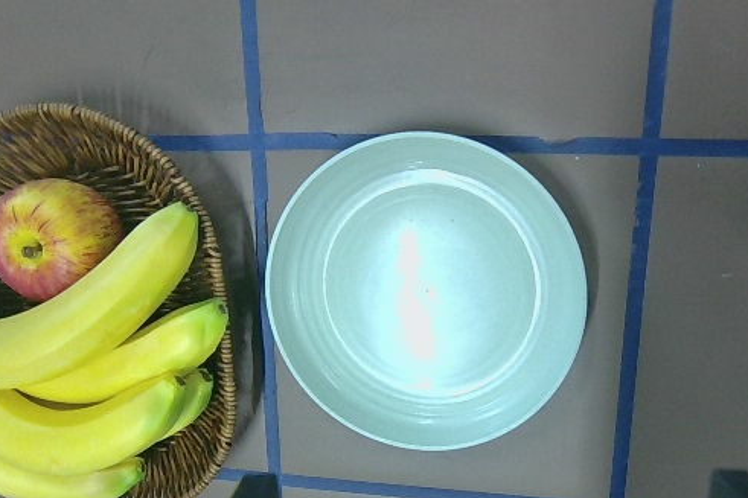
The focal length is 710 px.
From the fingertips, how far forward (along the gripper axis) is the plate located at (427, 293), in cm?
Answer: 29.3 centimetres along the approach axis.
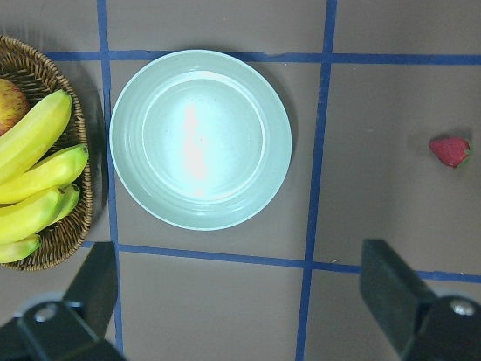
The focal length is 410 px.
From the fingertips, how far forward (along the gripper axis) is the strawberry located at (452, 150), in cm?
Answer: 24.4 centimetres along the approach axis.
